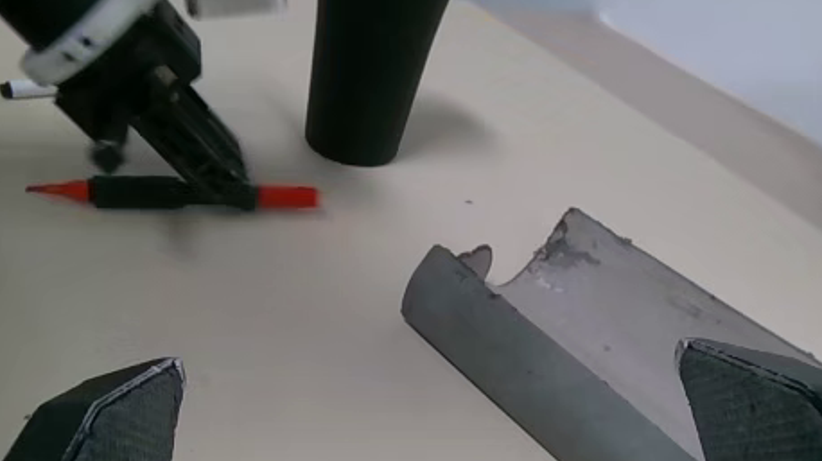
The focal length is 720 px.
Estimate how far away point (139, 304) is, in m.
0.285
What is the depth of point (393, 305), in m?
0.324
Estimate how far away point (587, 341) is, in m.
0.336
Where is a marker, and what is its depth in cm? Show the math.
Pixel: (108, 192)
Edges: (38, 192), (318, 192)
Apparent span = 318 − 38 = 280 px
Actual span ≈ 13.4 cm
Depth = focal length × actual span ÷ apparent span = 720 × 13.4 ÷ 280 = 34.5 cm
